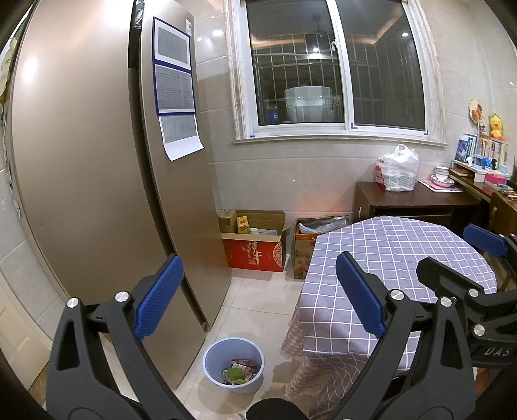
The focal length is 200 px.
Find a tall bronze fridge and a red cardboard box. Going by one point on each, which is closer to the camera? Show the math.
Tall bronze fridge: pixel (103, 197), depth ≈ 41.1 cm
Red cardboard box: pixel (261, 251), depth ≈ 136.1 cm
Depths: 41.1 < 136.1
Closer to the camera: tall bronze fridge
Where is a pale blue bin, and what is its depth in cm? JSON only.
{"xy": [218, 356], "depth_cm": 65.8}
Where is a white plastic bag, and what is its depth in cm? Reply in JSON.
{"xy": [397, 168], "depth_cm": 95.6}
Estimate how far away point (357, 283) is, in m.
0.084
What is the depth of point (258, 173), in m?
1.397
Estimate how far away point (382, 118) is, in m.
1.142
